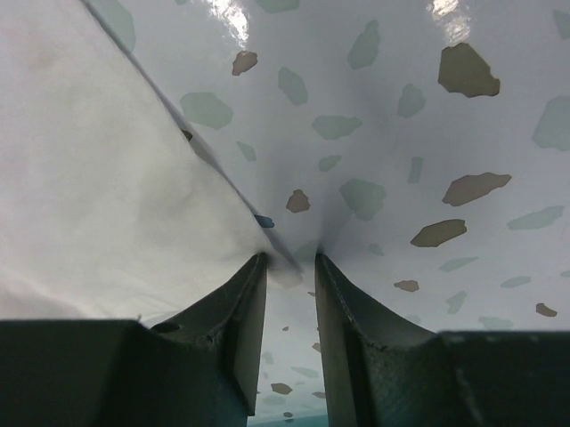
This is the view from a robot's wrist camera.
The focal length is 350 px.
Operator: Side offset from my fingertips to the white cloth at 121,226? Tell me briefly.
Robot: Approximately 70 millimetres to the left.
Operator: How far does the arm still need to advance before the fingertips are even with the white cloth at 121,226? Tell me briefly.
Robot: About 9 millimetres, forward only.
